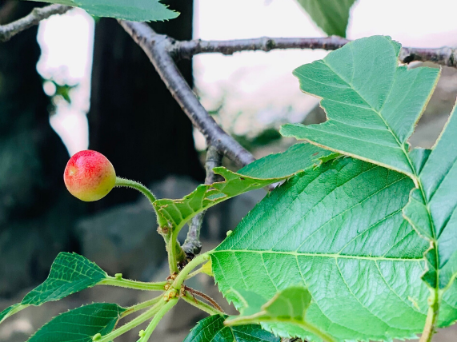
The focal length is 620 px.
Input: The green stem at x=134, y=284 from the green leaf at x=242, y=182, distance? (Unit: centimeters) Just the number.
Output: 3.6
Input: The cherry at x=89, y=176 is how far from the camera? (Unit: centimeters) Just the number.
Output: 11.1
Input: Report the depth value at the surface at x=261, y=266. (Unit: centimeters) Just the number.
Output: 10.2
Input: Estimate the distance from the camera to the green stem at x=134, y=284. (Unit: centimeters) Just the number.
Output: 12.5
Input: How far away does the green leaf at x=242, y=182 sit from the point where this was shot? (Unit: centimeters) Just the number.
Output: 10.3
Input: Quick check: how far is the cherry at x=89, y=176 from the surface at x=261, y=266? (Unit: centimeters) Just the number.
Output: 3.4
